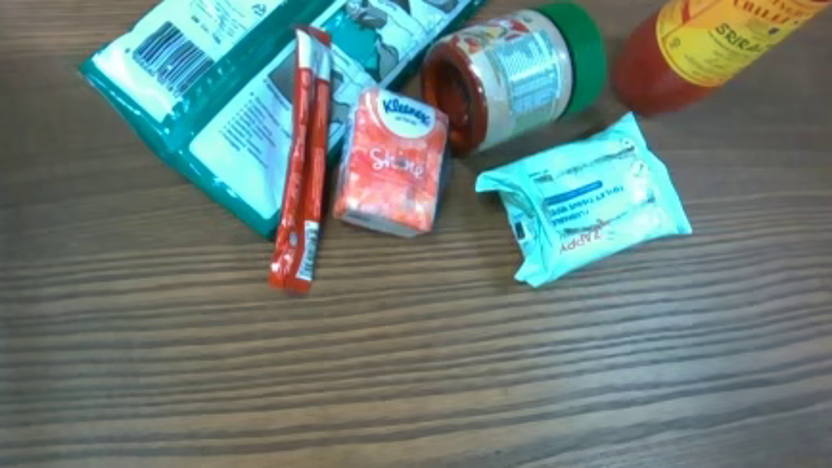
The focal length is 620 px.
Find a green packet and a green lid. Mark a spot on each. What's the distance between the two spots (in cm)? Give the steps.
Green packet: pixel (194, 73), depth ~ 34.5 cm
Green lid: pixel (568, 16), depth ~ 34.1 cm
Offset across the image ~ 20.9 cm
Depth offset = 34.5 - 34.1 = 0.4 cm
Total distance = sqrt(offset across the image**2 + depth offset**2) = sqrt(20.9**2 + 0.4**2) = 20.9 cm
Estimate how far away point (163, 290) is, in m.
0.342
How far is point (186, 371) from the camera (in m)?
0.338
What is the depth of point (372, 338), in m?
0.360
